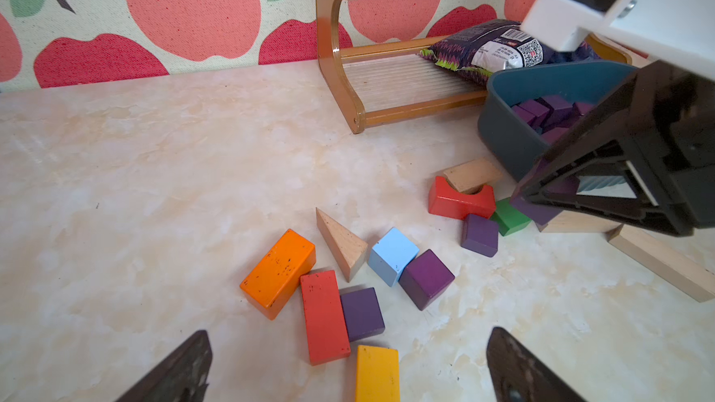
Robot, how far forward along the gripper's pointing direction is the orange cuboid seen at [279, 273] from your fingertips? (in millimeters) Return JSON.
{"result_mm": 99}

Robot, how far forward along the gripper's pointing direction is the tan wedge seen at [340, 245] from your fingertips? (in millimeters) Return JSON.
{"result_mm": 123}

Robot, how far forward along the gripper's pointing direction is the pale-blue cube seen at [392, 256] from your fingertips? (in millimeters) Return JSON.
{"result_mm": 115}

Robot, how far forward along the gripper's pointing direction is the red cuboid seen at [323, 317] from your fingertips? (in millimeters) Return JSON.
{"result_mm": 81}

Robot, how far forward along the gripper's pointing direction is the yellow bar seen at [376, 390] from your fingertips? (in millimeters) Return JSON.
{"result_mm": 41}

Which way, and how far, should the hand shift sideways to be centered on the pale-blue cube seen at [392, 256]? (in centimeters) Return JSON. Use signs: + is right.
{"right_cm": 3.9}

